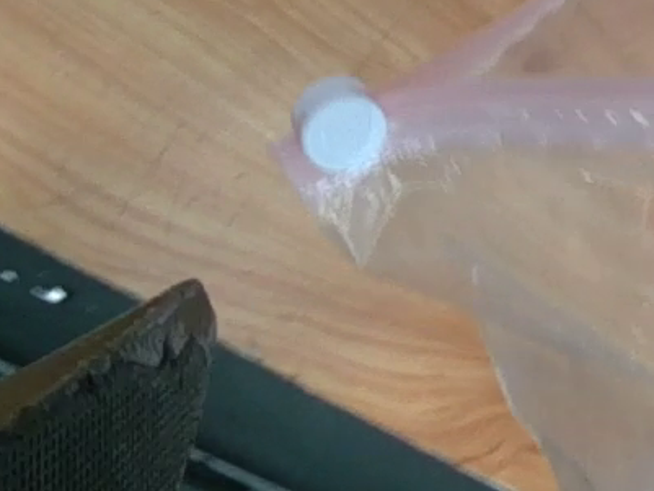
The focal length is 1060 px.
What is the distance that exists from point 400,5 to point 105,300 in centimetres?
11.0

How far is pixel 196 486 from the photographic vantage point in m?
0.319

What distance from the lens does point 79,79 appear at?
0.269 m

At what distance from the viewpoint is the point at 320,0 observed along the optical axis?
275 millimetres

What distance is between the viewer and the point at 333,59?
282 millimetres

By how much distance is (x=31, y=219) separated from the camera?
279 mm

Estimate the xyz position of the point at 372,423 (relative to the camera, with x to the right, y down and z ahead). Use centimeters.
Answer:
(1.5, 5.4, 32.9)

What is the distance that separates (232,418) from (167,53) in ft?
0.355

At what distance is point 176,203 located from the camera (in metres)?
0.287

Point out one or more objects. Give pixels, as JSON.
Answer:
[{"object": "white slider", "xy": [340, 131]}]

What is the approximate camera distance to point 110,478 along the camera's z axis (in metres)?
0.124

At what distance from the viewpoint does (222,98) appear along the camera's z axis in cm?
27.9

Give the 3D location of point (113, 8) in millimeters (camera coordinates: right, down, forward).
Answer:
(-50, -57, 264)

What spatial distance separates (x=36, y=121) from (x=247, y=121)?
0.165ft
